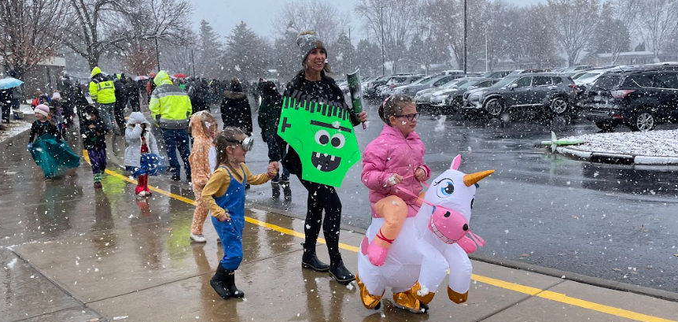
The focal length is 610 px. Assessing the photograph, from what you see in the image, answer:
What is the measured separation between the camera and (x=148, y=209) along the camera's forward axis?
7.71 m

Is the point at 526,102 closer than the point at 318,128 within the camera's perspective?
No

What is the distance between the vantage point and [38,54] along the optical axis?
78.5ft

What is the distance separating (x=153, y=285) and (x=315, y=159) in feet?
5.25

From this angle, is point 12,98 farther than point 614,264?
Yes

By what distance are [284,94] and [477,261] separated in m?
2.12

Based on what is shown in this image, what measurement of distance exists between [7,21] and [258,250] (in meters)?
17.5

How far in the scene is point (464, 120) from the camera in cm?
2078

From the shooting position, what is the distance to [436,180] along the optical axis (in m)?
3.68

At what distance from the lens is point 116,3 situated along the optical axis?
34249mm

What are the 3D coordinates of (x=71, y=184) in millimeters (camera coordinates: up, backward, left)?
(-368, -9708, 4174)

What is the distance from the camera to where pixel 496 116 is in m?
21.0

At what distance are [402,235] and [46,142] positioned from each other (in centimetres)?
845

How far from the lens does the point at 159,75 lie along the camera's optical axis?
10.2 m

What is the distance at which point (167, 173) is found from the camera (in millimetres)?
10848

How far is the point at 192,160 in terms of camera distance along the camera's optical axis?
6508 millimetres

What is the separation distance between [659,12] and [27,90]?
170 feet

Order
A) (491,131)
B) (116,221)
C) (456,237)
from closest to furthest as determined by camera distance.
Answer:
(456,237) < (116,221) < (491,131)

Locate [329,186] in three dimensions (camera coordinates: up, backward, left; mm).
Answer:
(-189, -4611, 73)

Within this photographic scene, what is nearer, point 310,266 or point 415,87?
point 310,266

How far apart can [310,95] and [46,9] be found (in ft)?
65.5

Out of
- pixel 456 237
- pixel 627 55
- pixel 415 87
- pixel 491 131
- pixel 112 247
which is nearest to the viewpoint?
pixel 456 237

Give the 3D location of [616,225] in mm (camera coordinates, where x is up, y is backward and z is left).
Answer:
(-652, -6095, -2802)
